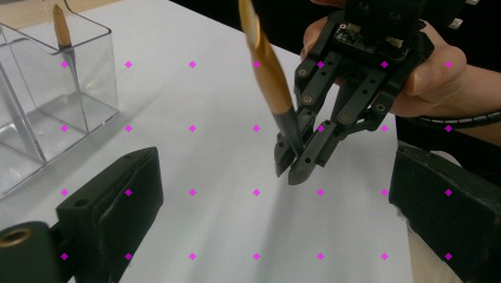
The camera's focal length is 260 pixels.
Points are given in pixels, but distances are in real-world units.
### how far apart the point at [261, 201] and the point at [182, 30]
32.6 cm.

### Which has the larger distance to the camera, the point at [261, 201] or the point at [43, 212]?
The point at [261, 201].

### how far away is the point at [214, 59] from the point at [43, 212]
28.3 cm.

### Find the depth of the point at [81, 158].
21.5 cm.

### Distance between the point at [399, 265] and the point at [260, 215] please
13.0 cm.

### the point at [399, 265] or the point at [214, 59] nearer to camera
The point at [399, 265].

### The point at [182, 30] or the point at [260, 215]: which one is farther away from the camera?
The point at [182, 30].

